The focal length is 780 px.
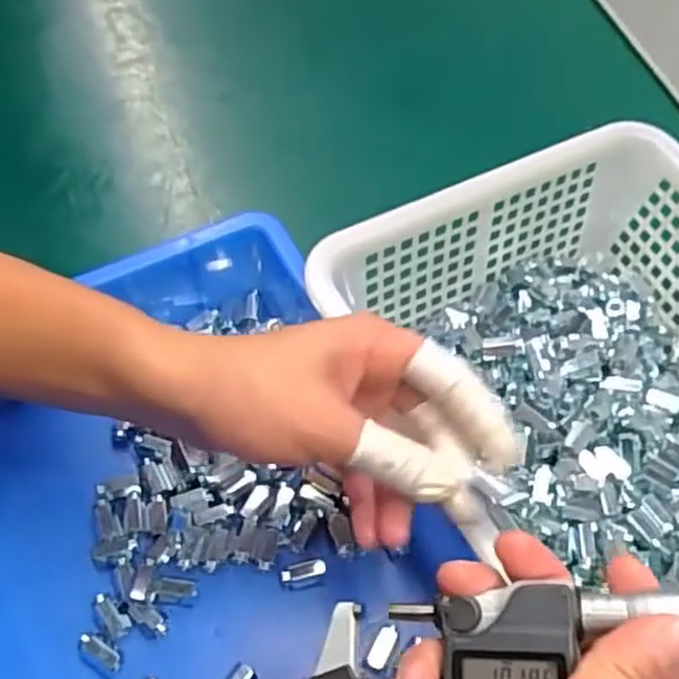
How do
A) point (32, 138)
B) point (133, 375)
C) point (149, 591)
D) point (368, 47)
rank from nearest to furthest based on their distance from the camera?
point (133, 375)
point (149, 591)
point (32, 138)
point (368, 47)

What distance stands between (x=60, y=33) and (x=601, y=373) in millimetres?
454

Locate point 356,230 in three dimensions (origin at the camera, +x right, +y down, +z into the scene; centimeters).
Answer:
(0.9, -5.4, 40.1)

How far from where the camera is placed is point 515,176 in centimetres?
43.4

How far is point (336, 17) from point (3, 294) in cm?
41.8

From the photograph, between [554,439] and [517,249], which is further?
[517,249]

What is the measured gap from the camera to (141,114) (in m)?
0.562

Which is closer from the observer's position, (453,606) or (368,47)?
(453,606)

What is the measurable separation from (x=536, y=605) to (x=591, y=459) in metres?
0.180

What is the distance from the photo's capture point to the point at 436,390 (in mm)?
312

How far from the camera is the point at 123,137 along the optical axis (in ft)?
1.810

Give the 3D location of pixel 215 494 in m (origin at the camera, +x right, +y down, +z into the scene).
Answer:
(-0.064, 0.080, 0.395)

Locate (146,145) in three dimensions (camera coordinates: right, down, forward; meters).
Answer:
(-0.132, -0.132, 0.549)

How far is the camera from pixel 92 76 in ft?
1.887

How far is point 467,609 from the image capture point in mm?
245

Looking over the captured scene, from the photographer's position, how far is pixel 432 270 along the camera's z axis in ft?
1.454

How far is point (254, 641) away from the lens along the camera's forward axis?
1.188 feet

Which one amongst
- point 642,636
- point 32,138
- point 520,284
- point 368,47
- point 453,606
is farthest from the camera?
point 368,47

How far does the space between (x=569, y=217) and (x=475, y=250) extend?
0.070 metres

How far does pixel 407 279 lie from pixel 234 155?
18.9 centimetres

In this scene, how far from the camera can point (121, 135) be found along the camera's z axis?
553 mm

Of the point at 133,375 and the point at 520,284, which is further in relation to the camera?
the point at 520,284
